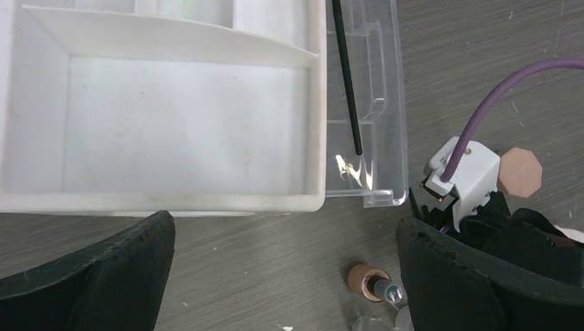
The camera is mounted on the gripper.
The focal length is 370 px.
1. Give the 3D distance separating the spot at 474,147 and the spot at 498,280.
About 28.0 centimeters, straight-line.
2. Next: the spot at 498,280 or the spot at 304,0, which is closer to the camera?
The spot at 498,280, I think.
3. Please tell me the depth of the spot at 487,65 as seen from the camera.
The camera is 53.1 centimeters from the spot at 487,65.
4. Need depth of the spot at 200,64 from the camera.
The spot at 200,64 sits about 24.6 centimeters away.
5. Find the distance between the spot at 307,20 and the camera.
I'd say 26.2 centimeters.
